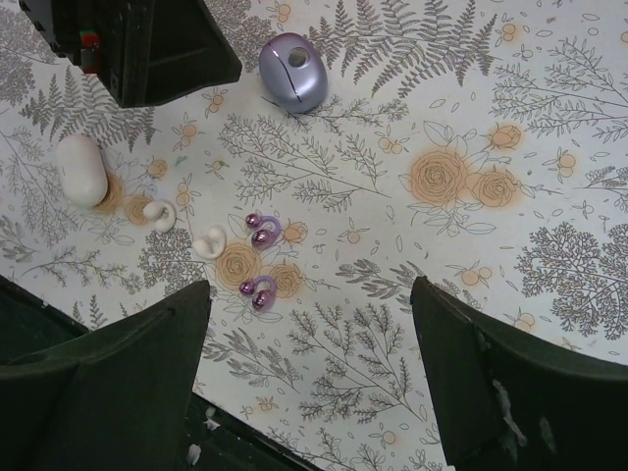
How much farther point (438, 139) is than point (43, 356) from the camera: 0.215 m.
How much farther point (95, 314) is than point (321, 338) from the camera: 0.045 m.
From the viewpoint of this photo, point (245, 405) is 0.303 m away.
